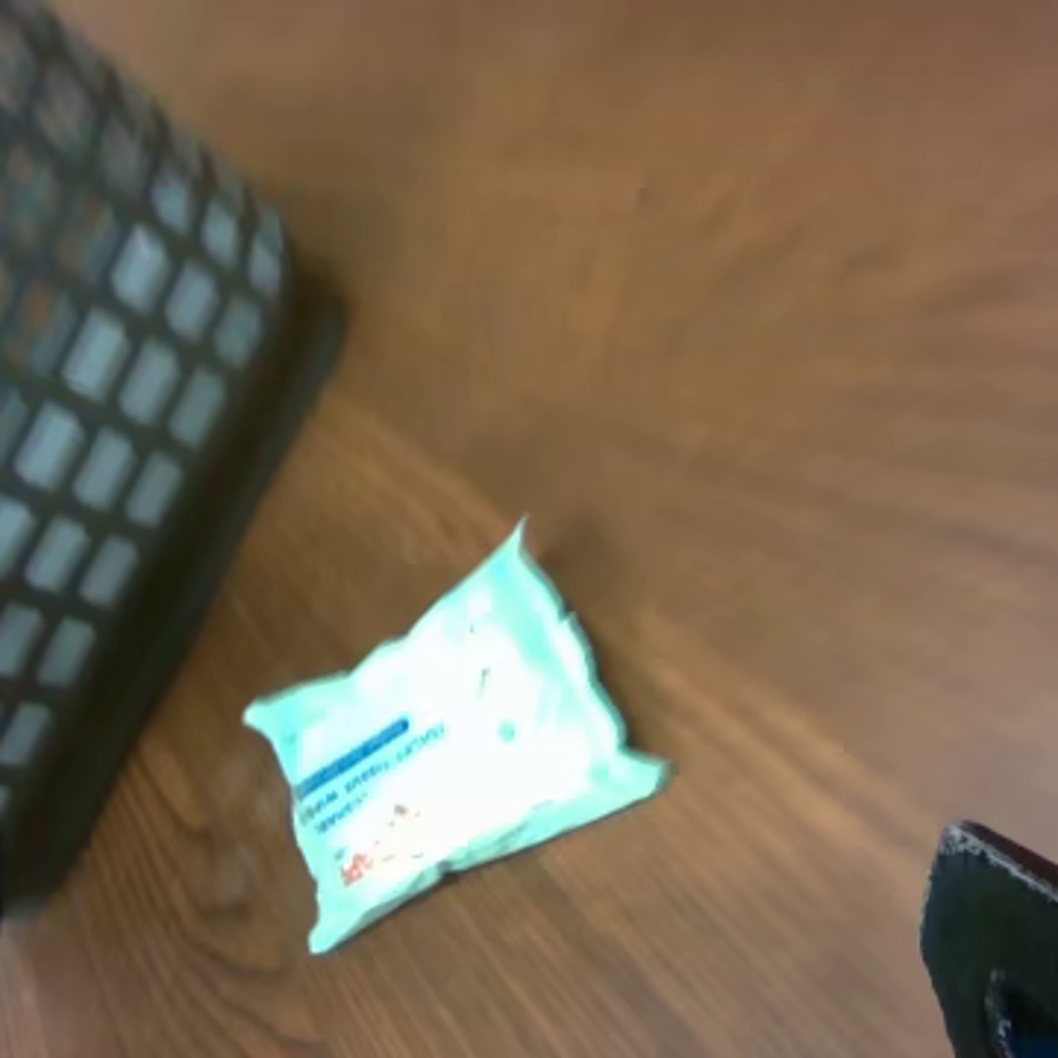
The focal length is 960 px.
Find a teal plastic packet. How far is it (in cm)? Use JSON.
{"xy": [456, 759], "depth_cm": 25.9}
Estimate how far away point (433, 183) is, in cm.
41.7
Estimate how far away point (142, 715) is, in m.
0.415
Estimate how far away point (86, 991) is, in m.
0.375
